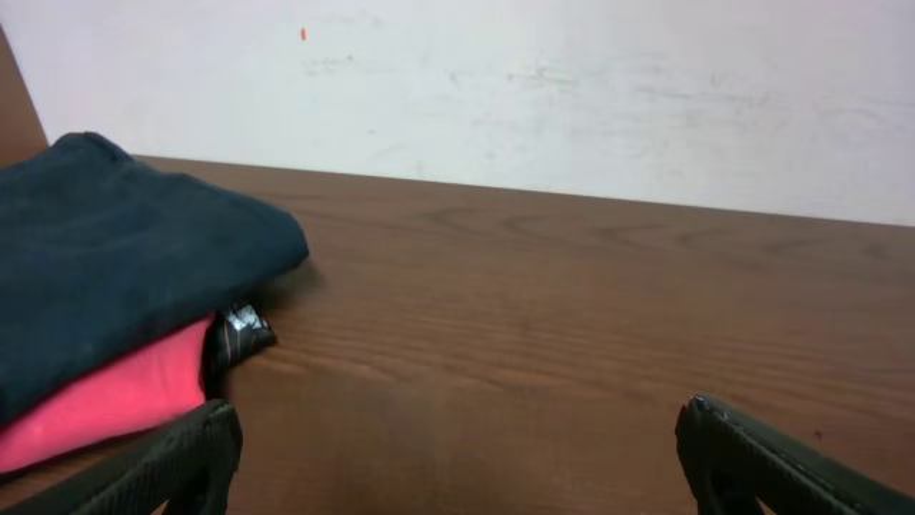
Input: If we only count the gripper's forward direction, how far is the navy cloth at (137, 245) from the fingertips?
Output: ~0.188 m
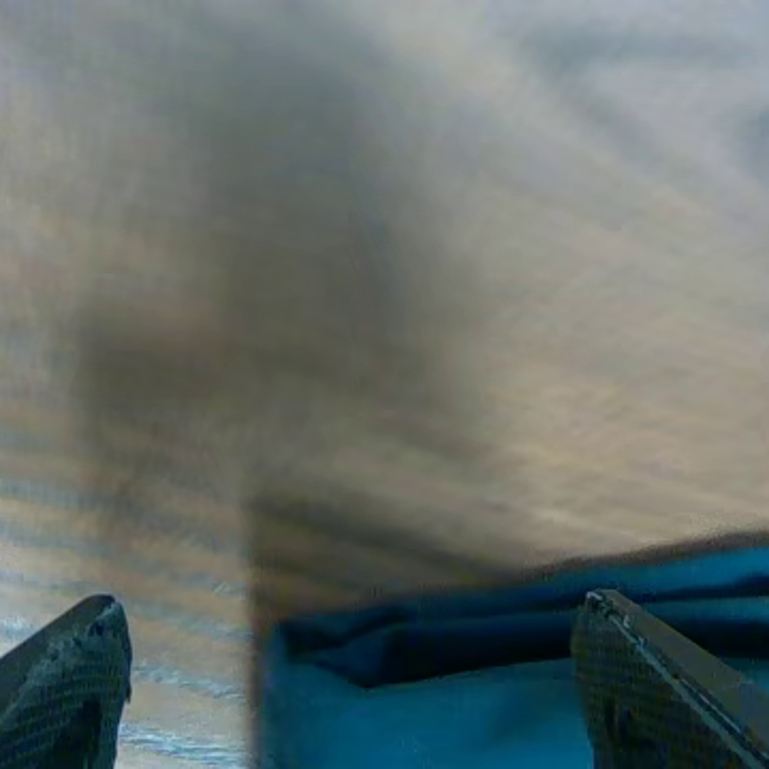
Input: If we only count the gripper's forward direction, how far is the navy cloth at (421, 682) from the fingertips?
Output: ~0.058 m
